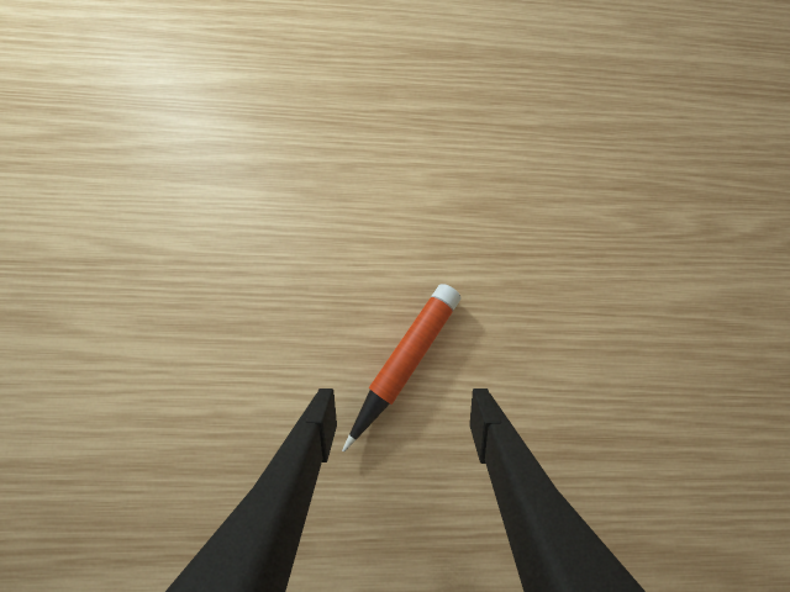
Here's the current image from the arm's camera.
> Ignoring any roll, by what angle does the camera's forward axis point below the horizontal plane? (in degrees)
76
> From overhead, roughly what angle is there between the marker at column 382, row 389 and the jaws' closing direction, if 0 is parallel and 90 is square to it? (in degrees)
55
